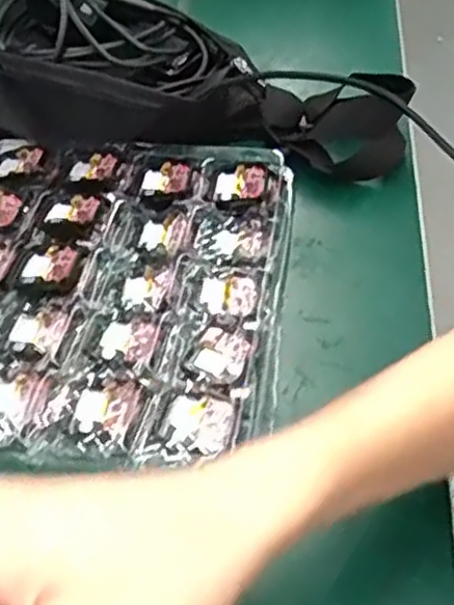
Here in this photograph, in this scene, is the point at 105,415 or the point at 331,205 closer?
the point at 105,415

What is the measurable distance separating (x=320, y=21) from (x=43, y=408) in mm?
632

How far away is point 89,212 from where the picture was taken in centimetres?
49.0

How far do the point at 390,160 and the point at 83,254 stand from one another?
24.5cm

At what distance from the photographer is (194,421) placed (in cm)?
39.3

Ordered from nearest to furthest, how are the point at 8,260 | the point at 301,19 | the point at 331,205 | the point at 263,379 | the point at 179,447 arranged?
1. the point at 179,447
2. the point at 263,379
3. the point at 8,260
4. the point at 331,205
5. the point at 301,19

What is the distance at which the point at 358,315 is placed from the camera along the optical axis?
0.461 meters

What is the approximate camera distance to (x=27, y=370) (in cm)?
41.9

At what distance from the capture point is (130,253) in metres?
0.482

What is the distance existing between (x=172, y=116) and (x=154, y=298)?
0.188m

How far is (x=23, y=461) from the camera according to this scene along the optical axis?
37.7 centimetres

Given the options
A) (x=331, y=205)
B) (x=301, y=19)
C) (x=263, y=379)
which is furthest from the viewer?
(x=301, y=19)

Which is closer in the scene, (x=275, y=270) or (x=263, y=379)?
(x=263, y=379)

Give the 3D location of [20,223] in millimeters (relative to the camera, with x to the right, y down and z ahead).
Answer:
(-142, -55, 495)

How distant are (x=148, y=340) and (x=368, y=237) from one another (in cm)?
18.0

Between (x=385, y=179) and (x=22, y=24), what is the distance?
0.327 metres

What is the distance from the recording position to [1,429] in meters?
0.388

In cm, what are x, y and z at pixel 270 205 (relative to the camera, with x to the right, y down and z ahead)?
(3.1, -6.8, 50.1)

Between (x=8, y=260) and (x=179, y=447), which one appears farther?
(x=8, y=260)

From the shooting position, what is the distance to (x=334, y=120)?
55.1 centimetres

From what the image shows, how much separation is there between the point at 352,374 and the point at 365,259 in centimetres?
9.5

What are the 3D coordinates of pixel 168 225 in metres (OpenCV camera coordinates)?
(-0.041, -0.054, 0.500)

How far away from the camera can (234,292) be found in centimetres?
45.9
